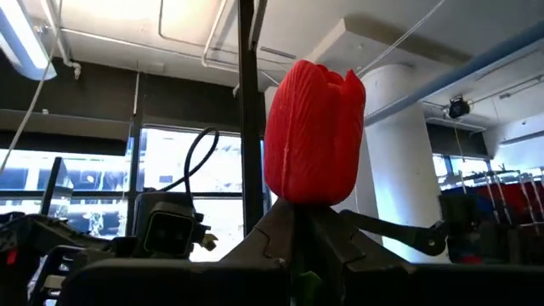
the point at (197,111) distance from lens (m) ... 3.78
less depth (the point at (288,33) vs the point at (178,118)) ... point at (288,33)
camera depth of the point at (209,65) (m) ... 3.46
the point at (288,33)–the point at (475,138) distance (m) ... 4.84
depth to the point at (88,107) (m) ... 3.26
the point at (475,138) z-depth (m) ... 5.62
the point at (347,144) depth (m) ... 0.09
